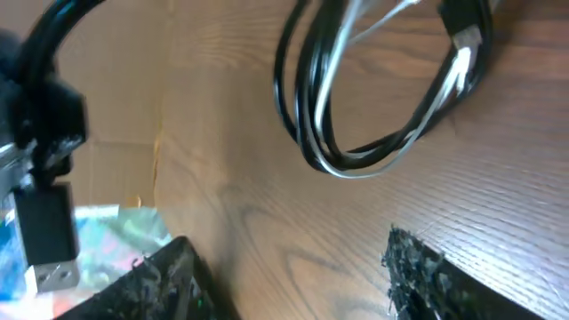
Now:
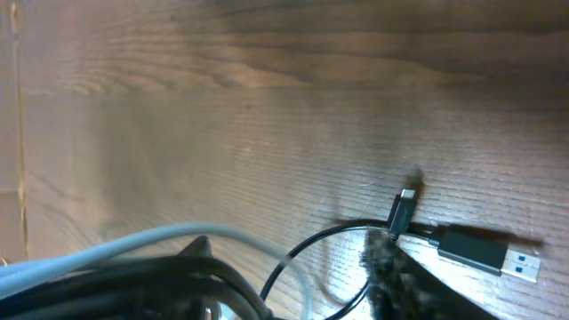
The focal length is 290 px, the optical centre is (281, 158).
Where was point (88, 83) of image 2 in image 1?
[226, 58]
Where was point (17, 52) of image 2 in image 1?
[169, 29]
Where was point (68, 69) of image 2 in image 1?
[210, 45]
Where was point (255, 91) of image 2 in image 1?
[408, 80]
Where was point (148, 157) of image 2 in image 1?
[274, 133]
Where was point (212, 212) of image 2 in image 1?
[333, 196]
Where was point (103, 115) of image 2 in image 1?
[236, 89]
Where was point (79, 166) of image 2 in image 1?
[207, 132]
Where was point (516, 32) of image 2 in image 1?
out of view
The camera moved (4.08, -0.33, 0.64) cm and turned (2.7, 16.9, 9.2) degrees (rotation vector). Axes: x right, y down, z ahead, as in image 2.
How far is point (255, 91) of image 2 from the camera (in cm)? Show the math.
Match in image 1: (408, 80)
Lens distortion: small
Without the rotation = (408, 80) rotated by (-2.7, -16.9, -9.2) degrees = (303, 88)
Parallax in x = 303 − 255 = 48 px
Pixels from centre = 303 − 281 = 22 px
Depth = (focal length × move right − pixels from centre × move ahead) ÷ parallax = (290 × 4.08 − 22 × 0.64) ÷ 48 = (1183.2 − 14.08) ÷ 48 = 1169.12 ÷ 48 = 24.4 cm
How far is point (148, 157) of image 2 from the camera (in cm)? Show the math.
Match in image 1: (274, 133)
Lens distortion: small
Without the rotation = (274, 133) rotated by (-2.7, -16.9, -9.2) degrees = (183, 154)
Parallax in x = 183 − 148 = 35 px
Pixels from centre = 183 − 281 = -98 px
Depth = (focal length × move right − pixels from centre × move ahead) ÷ parallax = (290 × 4.08 − (-98) × 0.64) ÷ 35 = (1183.2 − (-62.72)) ÷ 35 = 1245.92 ÷ 35 = 35.6 cm
